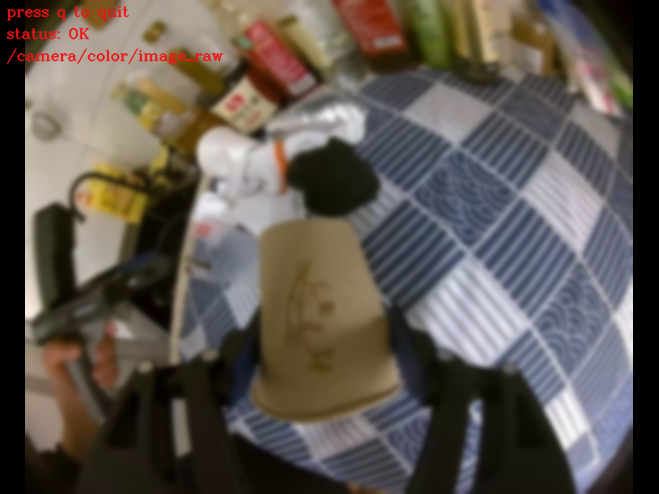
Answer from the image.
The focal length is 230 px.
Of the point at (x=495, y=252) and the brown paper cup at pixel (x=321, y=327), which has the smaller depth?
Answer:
the brown paper cup at pixel (x=321, y=327)
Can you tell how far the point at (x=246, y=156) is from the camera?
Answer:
18.3 cm
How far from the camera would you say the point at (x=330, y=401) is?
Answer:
7.7 cm
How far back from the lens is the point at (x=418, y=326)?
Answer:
16.0 cm
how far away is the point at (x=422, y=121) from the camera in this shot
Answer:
19.7 cm
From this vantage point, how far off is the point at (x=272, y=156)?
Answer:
18.2 cm
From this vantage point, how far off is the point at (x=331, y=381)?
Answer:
8.0 cm
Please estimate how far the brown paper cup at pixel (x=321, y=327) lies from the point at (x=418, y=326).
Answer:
10.6 cm
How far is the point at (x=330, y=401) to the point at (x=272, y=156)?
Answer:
18.0 cm
